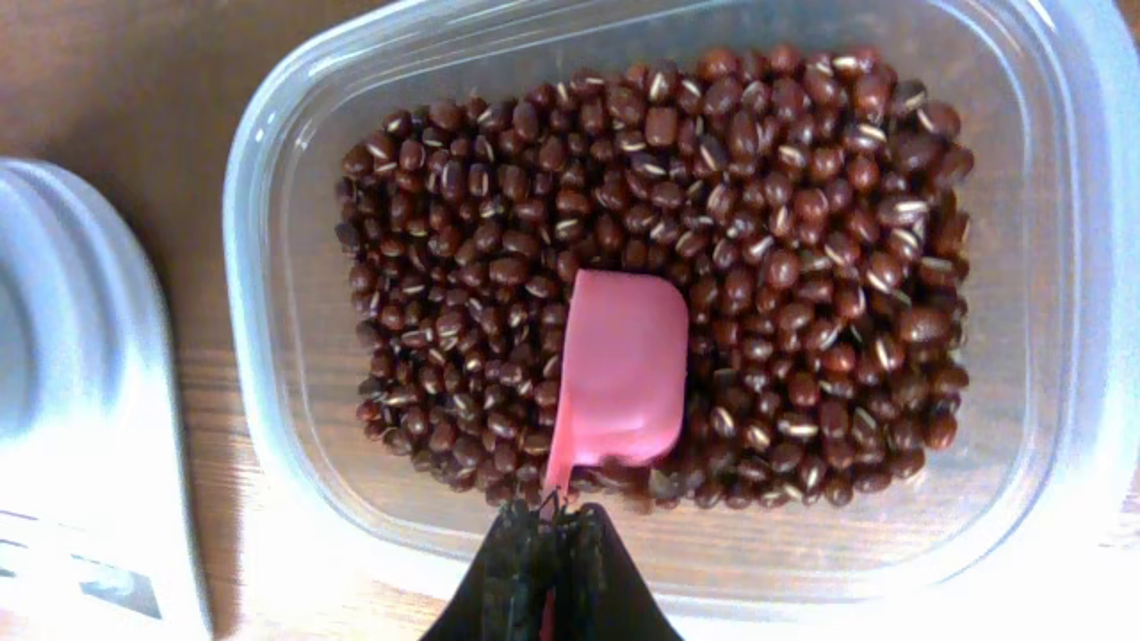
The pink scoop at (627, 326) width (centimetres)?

About 2.4cm.

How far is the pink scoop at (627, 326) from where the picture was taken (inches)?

About 4.5in.

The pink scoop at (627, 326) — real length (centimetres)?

About 3.6cm.

